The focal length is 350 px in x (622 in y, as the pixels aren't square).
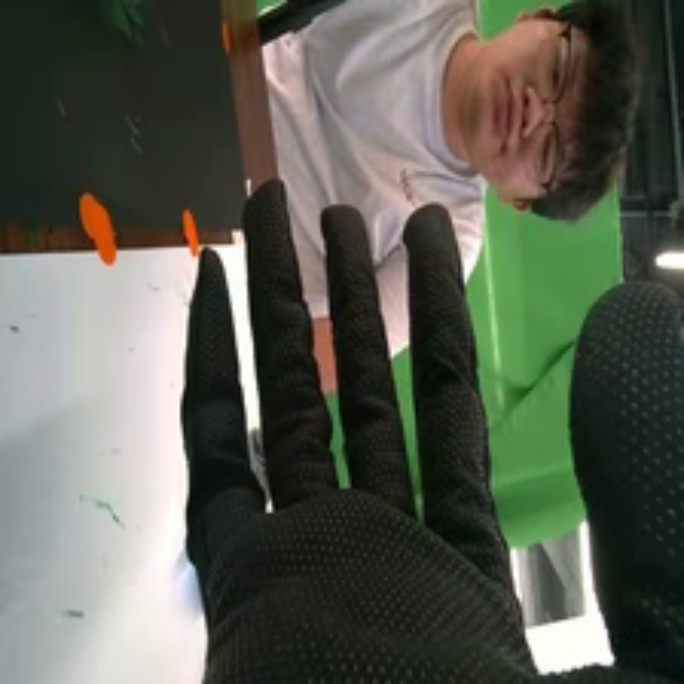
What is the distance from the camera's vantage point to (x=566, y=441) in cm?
132.1

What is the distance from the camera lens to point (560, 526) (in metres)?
1.35

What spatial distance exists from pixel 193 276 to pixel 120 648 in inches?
5.56

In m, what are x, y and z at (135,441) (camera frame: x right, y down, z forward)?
(-0.111, 0.030, 0.182)

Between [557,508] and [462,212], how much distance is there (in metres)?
1.06

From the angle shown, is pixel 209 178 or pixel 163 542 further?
pixel 209 178

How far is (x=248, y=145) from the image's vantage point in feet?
1.26

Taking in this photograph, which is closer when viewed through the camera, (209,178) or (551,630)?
(209,178)

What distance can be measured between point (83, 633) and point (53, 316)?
0.251ft

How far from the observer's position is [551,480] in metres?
1.33

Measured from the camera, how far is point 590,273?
4.363 ft

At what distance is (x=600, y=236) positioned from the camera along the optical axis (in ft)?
4.34

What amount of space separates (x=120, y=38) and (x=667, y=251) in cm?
315.4

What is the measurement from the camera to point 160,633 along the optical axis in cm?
18.5

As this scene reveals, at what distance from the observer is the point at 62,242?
0.15 m

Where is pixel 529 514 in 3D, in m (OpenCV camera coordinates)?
(0.722, 0.385, 1.343)

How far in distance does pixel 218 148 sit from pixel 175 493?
18.1 centimetres

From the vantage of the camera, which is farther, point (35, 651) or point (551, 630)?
point (551, 630)

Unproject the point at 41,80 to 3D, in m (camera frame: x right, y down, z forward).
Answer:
(-0.135, -0.065, 0.152)

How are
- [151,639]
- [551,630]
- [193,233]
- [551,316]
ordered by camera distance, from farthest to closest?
[551,630], [551,316], [193,233], [151,639]

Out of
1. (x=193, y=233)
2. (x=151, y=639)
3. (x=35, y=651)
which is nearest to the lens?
(x=35, y=651)

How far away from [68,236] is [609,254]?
5.397 feet

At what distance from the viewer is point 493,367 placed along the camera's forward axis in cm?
136.7
